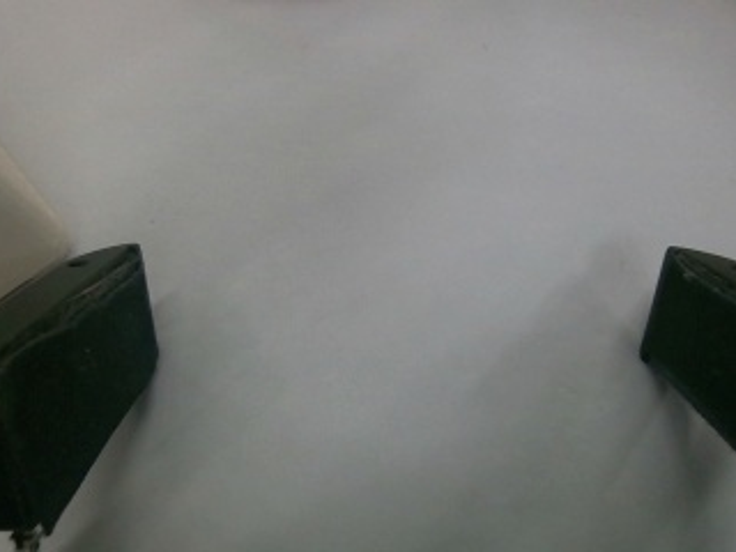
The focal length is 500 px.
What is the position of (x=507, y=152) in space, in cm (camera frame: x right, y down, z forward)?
(3.3, -2.9, 11.9)

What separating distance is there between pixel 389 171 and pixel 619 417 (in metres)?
0.070

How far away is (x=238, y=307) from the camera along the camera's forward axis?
0.101m

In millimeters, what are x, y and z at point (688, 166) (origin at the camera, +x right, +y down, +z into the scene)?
(77, -26, 120)

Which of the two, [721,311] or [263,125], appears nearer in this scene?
[721,311]

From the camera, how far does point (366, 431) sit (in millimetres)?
93

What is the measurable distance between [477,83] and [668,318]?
0.248 ft

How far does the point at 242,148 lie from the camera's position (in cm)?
11.6

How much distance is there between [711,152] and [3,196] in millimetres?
152

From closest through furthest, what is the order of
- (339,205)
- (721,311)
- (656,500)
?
(721,311) < (656,500) < (339,205)

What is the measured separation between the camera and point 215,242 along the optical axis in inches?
4.19

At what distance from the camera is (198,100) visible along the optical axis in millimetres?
121

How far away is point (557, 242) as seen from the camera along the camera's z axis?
11.0cm

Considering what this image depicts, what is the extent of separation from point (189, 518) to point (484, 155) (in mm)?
97

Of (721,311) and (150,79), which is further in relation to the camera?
(150,79)

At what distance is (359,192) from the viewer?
113 millimetres

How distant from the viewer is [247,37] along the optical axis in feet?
0.425

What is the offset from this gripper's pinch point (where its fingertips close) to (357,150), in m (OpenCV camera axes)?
(-0.012, -0.037, 0.004)

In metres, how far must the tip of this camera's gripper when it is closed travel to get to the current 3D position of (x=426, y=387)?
0.022

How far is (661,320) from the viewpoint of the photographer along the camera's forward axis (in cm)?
8.3

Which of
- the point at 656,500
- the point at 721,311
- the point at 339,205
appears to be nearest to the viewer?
the point at 721,311

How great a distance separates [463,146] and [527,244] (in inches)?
1.13

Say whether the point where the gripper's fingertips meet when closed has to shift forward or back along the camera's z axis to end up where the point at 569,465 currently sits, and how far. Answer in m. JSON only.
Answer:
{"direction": "back", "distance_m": 0.021}

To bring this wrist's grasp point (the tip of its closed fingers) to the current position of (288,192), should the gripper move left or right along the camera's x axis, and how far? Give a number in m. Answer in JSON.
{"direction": "left", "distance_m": 0.027}

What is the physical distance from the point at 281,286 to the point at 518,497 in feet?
0.198

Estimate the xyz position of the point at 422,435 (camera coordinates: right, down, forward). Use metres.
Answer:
(0.010, 0.030, 0.093)
